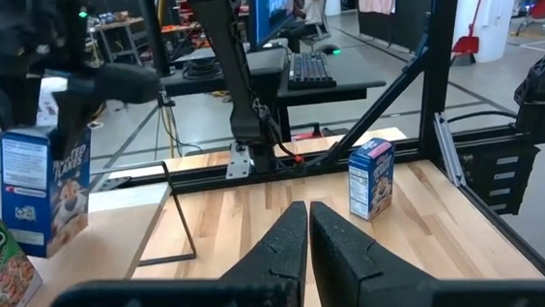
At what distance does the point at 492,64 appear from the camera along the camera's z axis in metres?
3.858

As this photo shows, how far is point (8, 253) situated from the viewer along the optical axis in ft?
0.901

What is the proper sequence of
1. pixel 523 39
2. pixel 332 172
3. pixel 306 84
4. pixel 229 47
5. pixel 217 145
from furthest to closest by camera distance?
pixel 523 39, pixel 217 145, pixel 306 84, pixel 332 172, pixel 229 47

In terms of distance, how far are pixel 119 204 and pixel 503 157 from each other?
0.751m

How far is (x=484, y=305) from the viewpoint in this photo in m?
0.035

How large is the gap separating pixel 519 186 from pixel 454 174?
0.791ft

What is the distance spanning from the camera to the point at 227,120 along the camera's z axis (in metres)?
3.342

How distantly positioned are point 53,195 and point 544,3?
6042 mm

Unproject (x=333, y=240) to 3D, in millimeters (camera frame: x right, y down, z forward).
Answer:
(15, 21, 75)

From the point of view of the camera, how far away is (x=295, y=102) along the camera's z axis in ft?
3.396

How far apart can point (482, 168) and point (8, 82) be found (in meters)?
0.809

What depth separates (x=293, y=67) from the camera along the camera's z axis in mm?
1198

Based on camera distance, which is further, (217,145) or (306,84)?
(217,145)

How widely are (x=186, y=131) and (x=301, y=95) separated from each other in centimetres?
243.3

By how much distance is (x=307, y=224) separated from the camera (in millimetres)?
90

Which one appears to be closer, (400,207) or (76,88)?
(76,88)

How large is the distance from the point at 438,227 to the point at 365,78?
0.658 metres

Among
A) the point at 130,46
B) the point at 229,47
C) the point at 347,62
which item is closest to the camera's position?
the point at 229,47

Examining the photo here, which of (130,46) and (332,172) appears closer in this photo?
(332,172)

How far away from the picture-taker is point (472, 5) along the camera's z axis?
3641 mm

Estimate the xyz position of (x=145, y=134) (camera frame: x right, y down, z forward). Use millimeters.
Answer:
(-1370, -208, 3405)

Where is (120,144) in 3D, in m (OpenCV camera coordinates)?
(-1.560, -0.089, 3.234)

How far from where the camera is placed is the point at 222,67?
1.792 feet
